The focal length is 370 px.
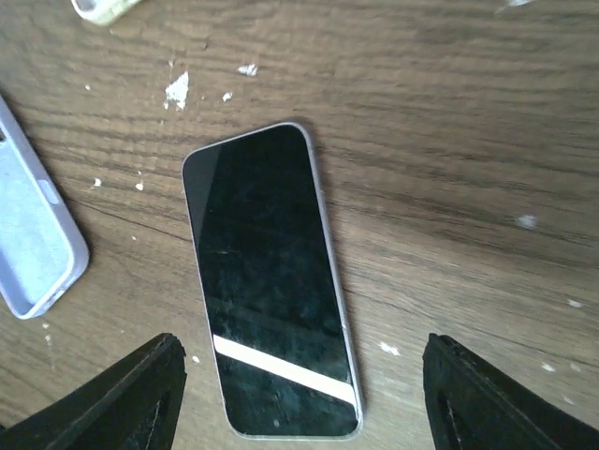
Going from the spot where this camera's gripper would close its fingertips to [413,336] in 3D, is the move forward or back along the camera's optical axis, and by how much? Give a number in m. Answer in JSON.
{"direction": "forward", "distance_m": 0.065}

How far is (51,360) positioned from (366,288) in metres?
0.224

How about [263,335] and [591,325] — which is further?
[263,335]

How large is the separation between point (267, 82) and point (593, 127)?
0.442ft

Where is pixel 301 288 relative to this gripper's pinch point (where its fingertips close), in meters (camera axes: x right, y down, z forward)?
(0.000, -0.005, 0.074)

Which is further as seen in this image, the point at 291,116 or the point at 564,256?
the point at 291,116

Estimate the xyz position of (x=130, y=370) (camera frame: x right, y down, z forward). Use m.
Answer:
(-0.032, 0.028, 0.070)

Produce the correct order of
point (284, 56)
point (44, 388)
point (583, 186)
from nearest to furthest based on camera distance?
1. point (583, 186)
2. point (284, 56)
3. point (44, 388)

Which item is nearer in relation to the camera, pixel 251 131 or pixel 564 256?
pixel 564 256

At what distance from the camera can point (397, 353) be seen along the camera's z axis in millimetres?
163

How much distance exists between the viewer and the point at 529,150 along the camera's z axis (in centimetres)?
13.9

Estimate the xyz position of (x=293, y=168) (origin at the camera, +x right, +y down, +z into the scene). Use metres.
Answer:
(-0.002, -0.026, 0.168)

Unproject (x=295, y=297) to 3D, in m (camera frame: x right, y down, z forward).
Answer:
(-0.001, 0.034, 0.171)

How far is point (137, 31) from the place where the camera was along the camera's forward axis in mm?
202

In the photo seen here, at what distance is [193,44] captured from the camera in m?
0.189

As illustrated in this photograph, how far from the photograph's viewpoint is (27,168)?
0.732 feet

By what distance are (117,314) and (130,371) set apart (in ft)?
0.566

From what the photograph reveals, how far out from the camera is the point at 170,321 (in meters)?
0.207

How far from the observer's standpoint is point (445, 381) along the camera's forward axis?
8.2cm

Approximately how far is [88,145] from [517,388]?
241mm

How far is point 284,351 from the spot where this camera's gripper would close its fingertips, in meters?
0.083

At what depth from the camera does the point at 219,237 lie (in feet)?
0.600

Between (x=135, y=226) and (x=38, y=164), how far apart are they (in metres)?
0.084

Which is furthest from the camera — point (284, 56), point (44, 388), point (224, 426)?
point (44, 388)

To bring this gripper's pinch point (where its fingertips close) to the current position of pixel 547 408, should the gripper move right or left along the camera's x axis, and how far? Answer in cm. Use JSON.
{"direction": "right", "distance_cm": 3.9}

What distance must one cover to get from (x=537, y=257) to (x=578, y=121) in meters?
0.052

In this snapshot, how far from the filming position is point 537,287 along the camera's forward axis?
14.2 cm
